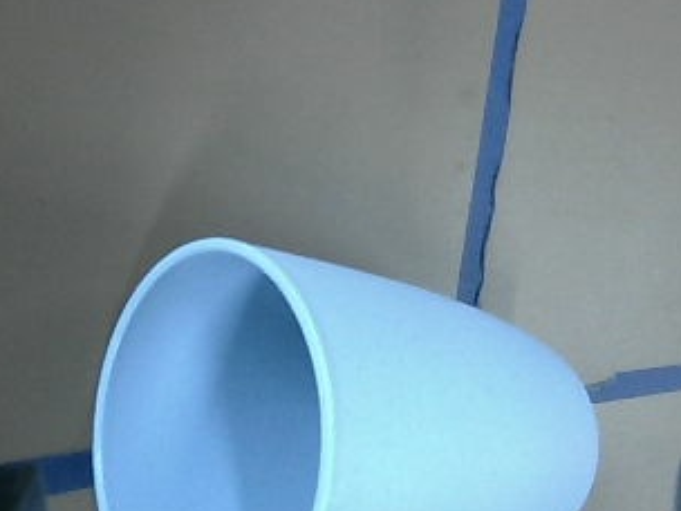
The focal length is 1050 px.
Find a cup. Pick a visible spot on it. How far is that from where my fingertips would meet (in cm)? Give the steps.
Where the fingertips would meet: pixel (358, 488), depth ~ 15.9 cm
Cup: pixel (332, 440), depth ~ 16.4 cm
Ahead = object depth - fingertip depth = 16.4 - 15.9 = 0.5 cm
Right of the fingertips ~ -0.4 cm
Down from the fingertips ~ -0.6 cm
Total distance = sqrt(ahead**2 + right**2 + down**2) = sqrt(0.5**2 + (-0.4)**2 + (-0.6)**2) = 0.9 cm
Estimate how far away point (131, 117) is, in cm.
20.7
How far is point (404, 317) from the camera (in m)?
0.19
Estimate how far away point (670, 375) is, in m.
0.33
